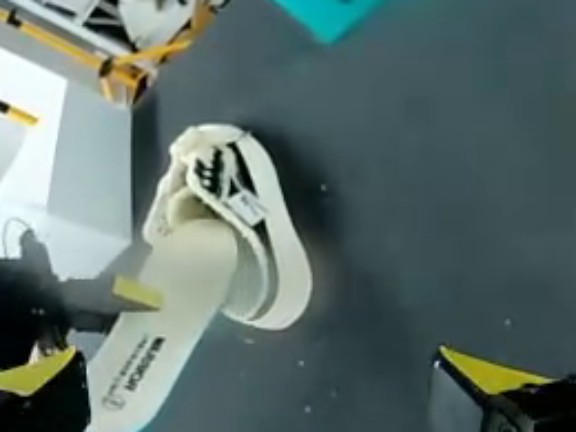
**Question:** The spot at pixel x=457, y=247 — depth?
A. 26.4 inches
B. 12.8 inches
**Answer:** B

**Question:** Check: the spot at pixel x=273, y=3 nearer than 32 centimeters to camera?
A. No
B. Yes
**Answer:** A

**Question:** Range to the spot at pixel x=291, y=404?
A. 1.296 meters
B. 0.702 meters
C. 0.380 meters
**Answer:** C

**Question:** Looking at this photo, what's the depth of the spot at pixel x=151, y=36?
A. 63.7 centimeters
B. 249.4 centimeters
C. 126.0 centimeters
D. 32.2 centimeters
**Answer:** B

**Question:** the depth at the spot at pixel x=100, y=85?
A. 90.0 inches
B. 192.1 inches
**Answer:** A

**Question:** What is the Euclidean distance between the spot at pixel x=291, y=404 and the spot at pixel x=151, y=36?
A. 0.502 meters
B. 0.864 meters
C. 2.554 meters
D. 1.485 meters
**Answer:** C

